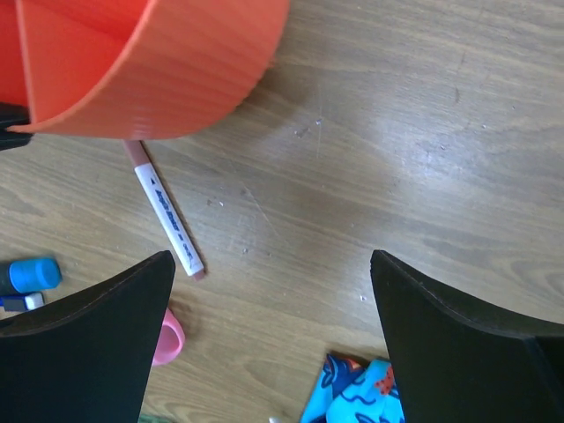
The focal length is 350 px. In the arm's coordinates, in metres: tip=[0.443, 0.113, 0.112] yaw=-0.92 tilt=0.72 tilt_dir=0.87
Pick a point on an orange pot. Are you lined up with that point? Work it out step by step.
Orange pot: pixel (132, 70)
Spot straight below the gripper: (300, 218)
Offset right in the picture ~ -0.033 m
Offset up in the picture ~ 0.070 m
Picture right, in the arm's axes = (cos(yaw), sin(yaw)) = (cos(-0.92), sin(-0.92)) = (0.606, -0.796)
Picture up, in the arm's axes = (-sin(yaw), cos(yaw)) = (0.796, 0.606)
Move = offset right * picture right + offset up * picture up = -0.033 * (0.606, -0.796) + 0.070 * (0.796, 0.606) = (0.036, 0.069) m
Target = tip + move = (0.443, 0.113) + (0.036, 0.069) = (0.479, 0.182) m
Length of the move = sqrt(0.036**2 + 0.069**2) = 0.078 m
Lined up (within 0.02 m)? 0.078 >= 0.02, so no
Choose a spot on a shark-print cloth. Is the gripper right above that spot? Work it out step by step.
Shark-print cloth: pixel (351, 392)
Spot straight below the gripper: (300, 218)
Offset right in the picture ~ 0.037 m
Offset up in the picture ~ -0.115 m
Picture right, in the arm's axes = (cos(yaw), sin(yaw)) = (cos(-0.92), sin(-0.92)) = (0.606, -0.796)
Picture up, in the arm's axes = (-sin(yaw), cos(yaw)) = (0.796, 0.606)
Move = offset right * picture right + offset up * picture up = 0.037 * (0.606, -0.796) + (-0.115) * (0.796, 0.606) = (-0.069, -0.099) m
Target = tip + move = (0.443, 0.113) + (-0.069, -0.099) = (0.374, 0.014) m
Length of the move = sqrt((-0.069)**2 + (-0.099)**2) = 0.121 m
Lined up (within 0.02 m)? 0.121 >= 0.02, so no
